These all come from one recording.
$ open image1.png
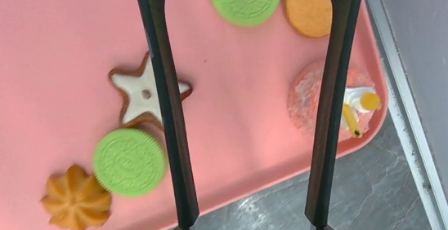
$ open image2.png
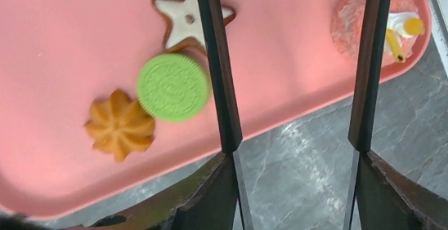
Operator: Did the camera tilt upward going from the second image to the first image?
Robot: yes
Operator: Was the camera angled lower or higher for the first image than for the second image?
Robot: higher
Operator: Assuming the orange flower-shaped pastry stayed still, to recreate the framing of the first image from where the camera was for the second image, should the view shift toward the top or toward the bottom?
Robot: toward the top
